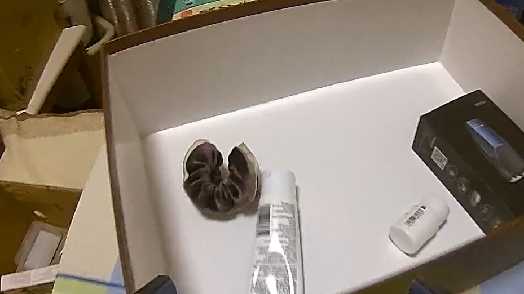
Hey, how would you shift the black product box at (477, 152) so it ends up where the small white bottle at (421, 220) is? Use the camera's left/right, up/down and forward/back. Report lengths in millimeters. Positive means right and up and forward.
(-51, -52, -8)
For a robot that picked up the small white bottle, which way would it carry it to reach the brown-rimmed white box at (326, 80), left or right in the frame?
left
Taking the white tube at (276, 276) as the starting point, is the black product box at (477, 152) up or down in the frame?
up
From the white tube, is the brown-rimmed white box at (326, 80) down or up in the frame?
up
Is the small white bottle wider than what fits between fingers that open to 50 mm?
No.
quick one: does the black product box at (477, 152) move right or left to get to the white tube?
left
